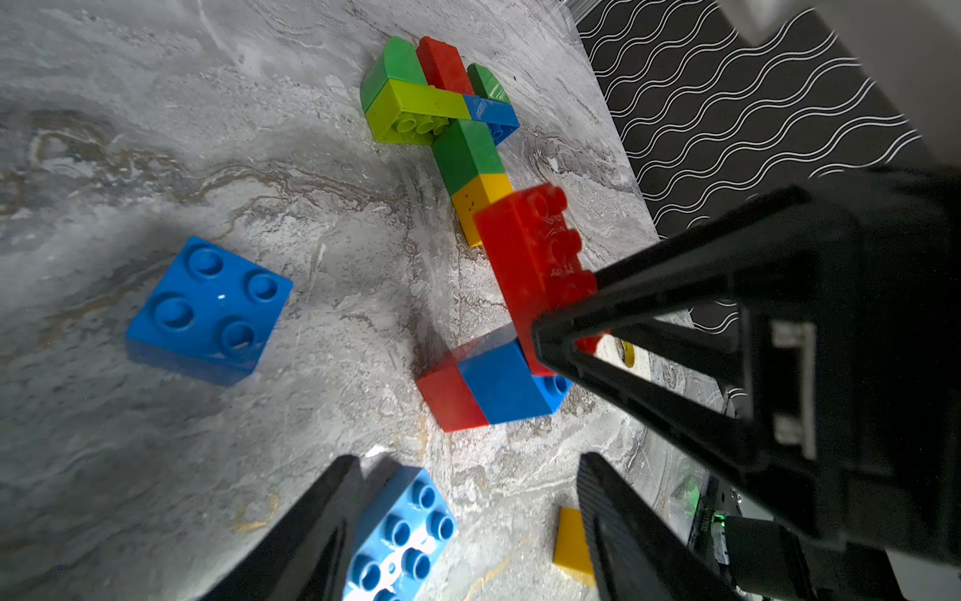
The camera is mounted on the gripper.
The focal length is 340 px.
Q1. Which is horizontally closer to the left edge of the image, the blue square brick located at (x=208, y=307) or the light-blue oblong brick located at (x=401, y=531)?
A: the blue square brick
B: the light-blue oblong brick
A1. A

Q2. Suppose the light-blue oblong brick located at (x=401, y=531) gets towed away from the blue square brick located at (x=208, y=307). Which side of the light-blue oblong brick located at (x=401, y=531) is at the back, right or left?
A: left
B: right
A2. A

